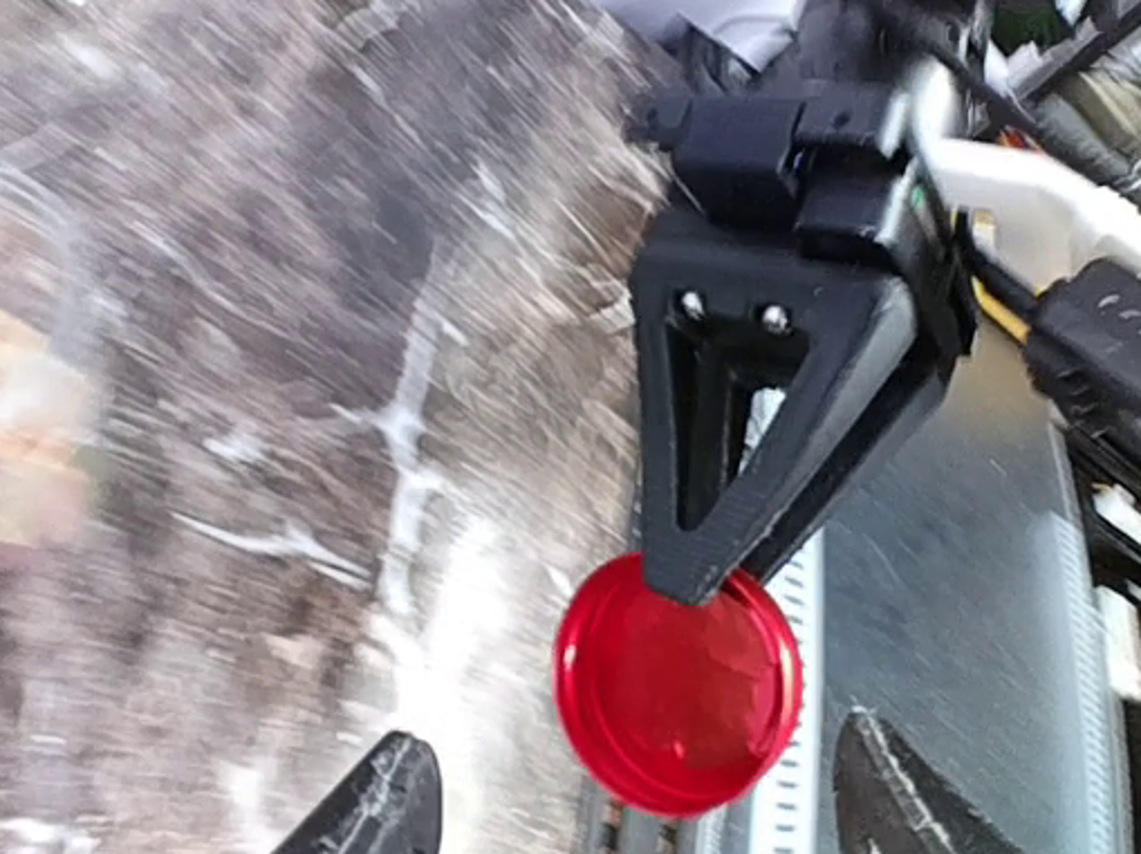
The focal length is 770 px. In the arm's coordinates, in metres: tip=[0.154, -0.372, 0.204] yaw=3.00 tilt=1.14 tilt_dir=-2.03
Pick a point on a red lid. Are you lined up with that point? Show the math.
Red lid: at (678, 700)
Going straight down, the gripper lands at: (329, 791)
Error right in the picture ~ 0.047 m
Error up in the picture ~ 0.022 m
Picture right, in the arm's axes = (cos(yaw), sin(yaw)) = (cos(3.00), sin(3.00)) = (-0.990, 0.141)
Picture up, in the arm's axes = (-sin(yaw), cos(yaw)) = (-0.141, -0.990)
Move = error right * picture right + error up * picture up = 0.047 * (-0.990, 0.141) + 0.022 * (-0.141, -0.990) = (-0.050, -0.015) m
New position = tip + move = (0.154, -0.372) + (-0.050, -0.015) = (0.104, -0.387) m
Distance to move = sqrt((-0.050)**2 + (-0.015)**2) = 0.052 m
Lined up (within 0.02 m)? 0.052 >= 0.02, so no
